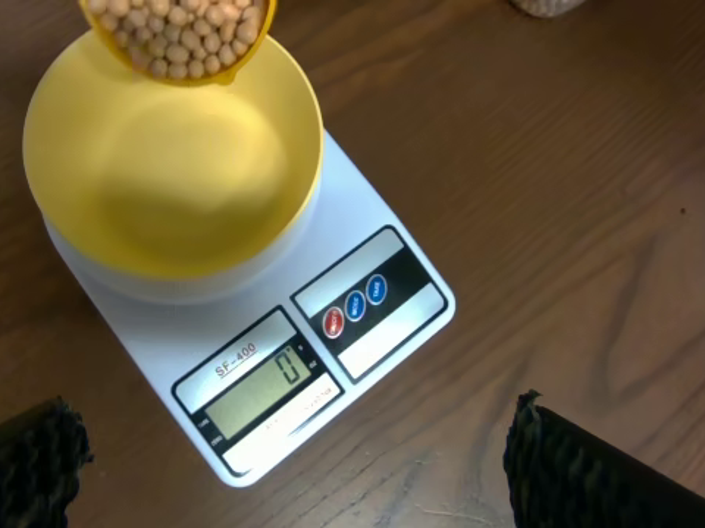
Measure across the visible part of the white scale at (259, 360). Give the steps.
Physical span ≈ 15.1 cm
Edges: (138, 365), (375, 192)
Apparent span = √((375 - 138)² + (365 - 192)²) = 293 px
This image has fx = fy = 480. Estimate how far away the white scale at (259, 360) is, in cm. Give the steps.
Distance = focal length · physical span / apparent span = 480 · 15.1 / 293 = 24.7 cm
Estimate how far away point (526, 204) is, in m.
0.289
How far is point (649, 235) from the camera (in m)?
0.292
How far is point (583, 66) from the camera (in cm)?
31.6
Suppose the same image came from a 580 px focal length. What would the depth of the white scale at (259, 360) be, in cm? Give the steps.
Distance = focal length · physical span / apparent span = 580 · 15.1 / 293 = 29.9 cm
